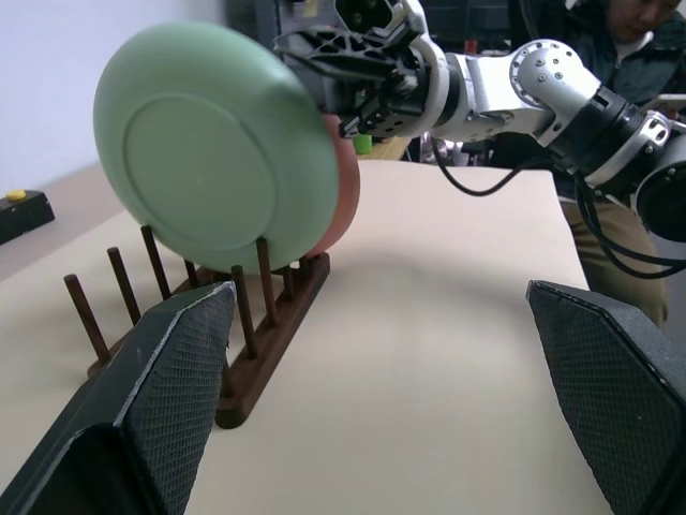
The depth of the spot at (191,40) exceeds that of the spot at (218,291) by 160 mm.
Of the spot at (475,339) and the spot at (302,431), nearest the camera position is the spot at (302,431).
The straight-line distance between the spot at (475,339) and the spot at (259,217) is 191 mm.
The distance from the camera to the spot at (292,158) is 268 mm.
